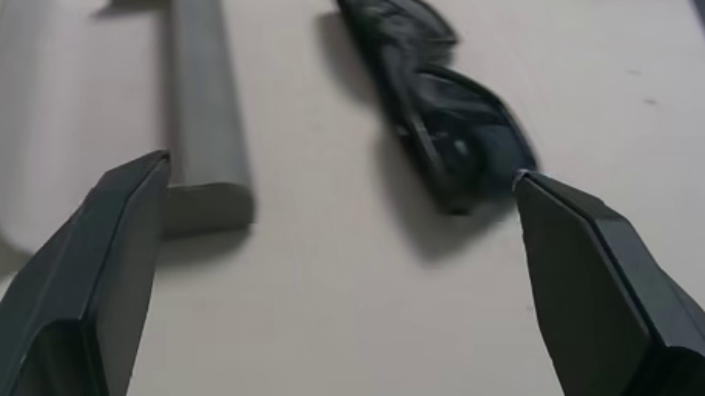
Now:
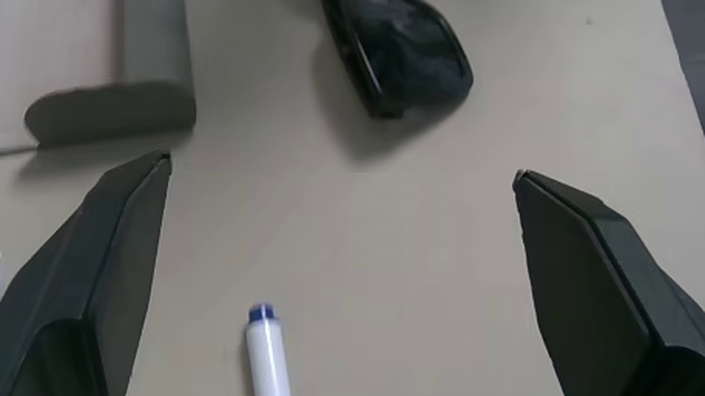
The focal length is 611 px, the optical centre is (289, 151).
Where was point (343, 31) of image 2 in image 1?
[402, 120]
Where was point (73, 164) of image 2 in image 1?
hidden
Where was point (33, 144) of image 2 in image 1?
hidden
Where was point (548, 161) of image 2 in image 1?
hidden
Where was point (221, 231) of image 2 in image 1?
[289, 342]
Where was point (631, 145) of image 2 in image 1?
out of view
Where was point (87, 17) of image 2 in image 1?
[137, 107]
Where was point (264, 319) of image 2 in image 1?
out of view
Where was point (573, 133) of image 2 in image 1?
[653, 225]
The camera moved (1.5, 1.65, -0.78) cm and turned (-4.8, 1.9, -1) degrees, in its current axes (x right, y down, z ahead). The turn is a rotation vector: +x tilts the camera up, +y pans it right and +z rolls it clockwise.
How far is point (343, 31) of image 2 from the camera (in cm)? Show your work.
Match in image 1: (402, 120)
Lens distortion: small
With the camera's turn undone = (402, 120) rotated by (4.8, -1.9, 1) degrees = (383, 70)
Parallax in x = 383 − 343 = 40 px
Pixels from centre = 383 − 289 = 94 px
Depth = (focal length × move right − pixels from centre × move ahead) / parallax = (611 × 1.5 − 94 × (-0.78)) / 40 = (916.5 − (-73.32)) / 40 = 989.82 / 40 = 24.7 cm
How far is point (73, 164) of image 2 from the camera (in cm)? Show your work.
Match in image 1: hidden, so can't triangulate
Depth ≈ 21.5 cm
